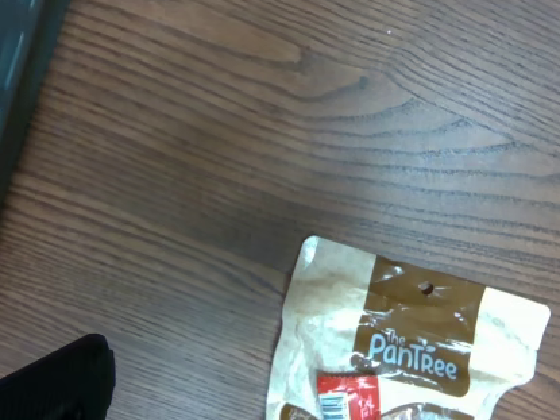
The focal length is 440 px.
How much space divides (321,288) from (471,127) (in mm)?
126

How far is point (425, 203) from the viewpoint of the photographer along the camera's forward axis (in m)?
0.25

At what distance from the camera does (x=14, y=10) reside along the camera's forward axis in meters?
0.19

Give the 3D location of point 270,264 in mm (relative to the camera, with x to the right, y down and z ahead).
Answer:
(-5, 32, 261)

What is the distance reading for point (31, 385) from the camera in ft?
0.24

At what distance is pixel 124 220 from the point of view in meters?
0.26

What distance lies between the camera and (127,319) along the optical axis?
0.28 meters

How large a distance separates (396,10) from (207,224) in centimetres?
16.0

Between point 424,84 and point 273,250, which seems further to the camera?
point 273,250

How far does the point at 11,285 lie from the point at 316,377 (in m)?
0.18

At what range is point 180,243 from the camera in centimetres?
26.4

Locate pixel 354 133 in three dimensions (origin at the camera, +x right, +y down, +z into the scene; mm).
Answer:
(42, -44, 244)

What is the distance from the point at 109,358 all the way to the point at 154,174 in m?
0.18

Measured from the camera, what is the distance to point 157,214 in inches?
10.32

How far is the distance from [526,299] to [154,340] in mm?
228

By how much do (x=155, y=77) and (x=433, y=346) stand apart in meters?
0.22

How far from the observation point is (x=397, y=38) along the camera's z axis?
9.21 inches

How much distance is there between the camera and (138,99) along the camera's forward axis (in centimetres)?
25.2

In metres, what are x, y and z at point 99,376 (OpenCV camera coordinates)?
(-0.034, 0.031, 0.088)
